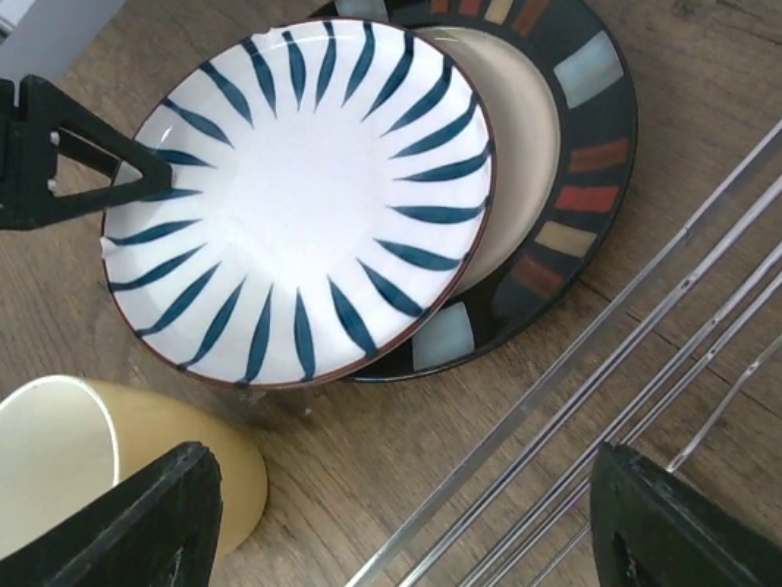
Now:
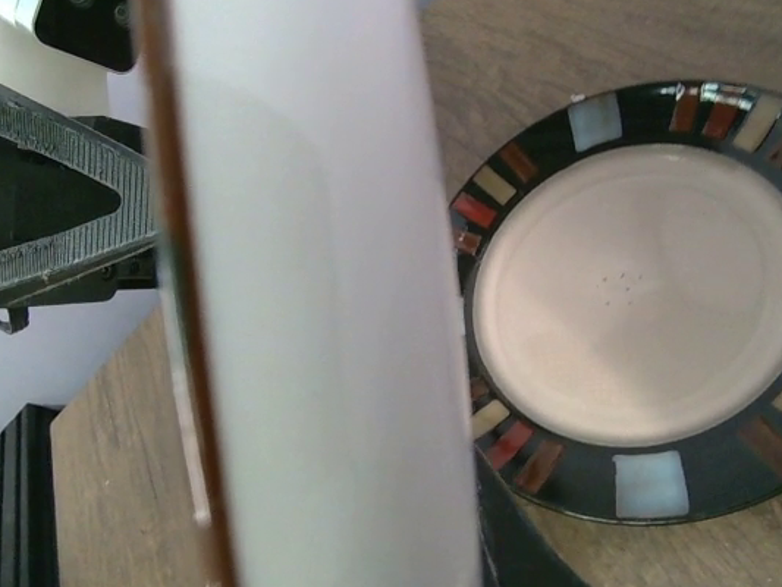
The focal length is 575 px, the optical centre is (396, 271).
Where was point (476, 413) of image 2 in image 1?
hidden
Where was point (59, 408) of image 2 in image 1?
out of view
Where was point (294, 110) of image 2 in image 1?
out of view
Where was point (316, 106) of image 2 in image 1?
out of view
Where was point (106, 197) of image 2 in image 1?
moved
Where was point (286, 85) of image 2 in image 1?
out of view
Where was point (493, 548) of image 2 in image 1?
on the gripper
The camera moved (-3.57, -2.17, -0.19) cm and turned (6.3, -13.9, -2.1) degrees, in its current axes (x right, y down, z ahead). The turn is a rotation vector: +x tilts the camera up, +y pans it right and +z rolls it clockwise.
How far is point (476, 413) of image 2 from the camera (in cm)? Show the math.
Match in image 1: hidden, so can't triangulate
Depth ≈ 28.6 cm
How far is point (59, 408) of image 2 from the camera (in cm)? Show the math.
Match in image 1: out of view, so can't triangulate
Depth ≈ 64.8 cm
